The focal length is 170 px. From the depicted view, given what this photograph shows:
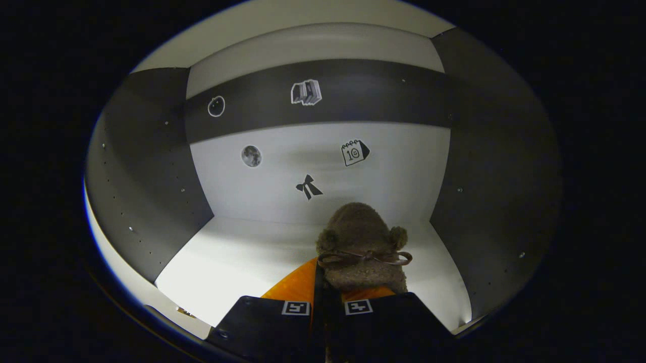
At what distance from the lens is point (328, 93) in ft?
0.663

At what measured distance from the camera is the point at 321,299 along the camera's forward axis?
0.070 metres

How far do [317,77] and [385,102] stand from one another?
0.110 m

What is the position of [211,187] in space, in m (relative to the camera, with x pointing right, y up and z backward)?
(-0.249, -0.006, -0.295)

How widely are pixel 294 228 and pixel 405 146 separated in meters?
0.260

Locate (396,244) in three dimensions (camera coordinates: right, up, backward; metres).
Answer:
(0.060, -0.056, -0.119)

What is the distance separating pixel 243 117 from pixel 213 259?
0.942 feet

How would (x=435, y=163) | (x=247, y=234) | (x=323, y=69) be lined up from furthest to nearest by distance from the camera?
(x=247, y=234) > (x=435, y=163) > (x=323, y=69)

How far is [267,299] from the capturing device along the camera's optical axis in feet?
0.198

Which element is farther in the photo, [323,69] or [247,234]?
[247,234]

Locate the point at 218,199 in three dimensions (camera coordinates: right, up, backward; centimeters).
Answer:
(-24.1, -3.7, -30.9)

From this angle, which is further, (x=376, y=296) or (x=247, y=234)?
(x=247, y=234)

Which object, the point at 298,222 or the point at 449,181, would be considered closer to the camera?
the point at 449,181

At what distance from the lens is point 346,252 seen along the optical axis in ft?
0.378

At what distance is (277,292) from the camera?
0.076m

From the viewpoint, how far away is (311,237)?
0.910ft

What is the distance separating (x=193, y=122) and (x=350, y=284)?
1.268ft

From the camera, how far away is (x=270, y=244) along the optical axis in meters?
0.259

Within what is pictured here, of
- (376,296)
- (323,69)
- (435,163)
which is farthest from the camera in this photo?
(435,163)

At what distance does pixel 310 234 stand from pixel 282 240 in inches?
2.08

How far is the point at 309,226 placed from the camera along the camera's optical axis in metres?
0.307

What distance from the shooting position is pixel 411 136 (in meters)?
0.217

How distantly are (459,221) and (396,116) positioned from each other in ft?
0.676
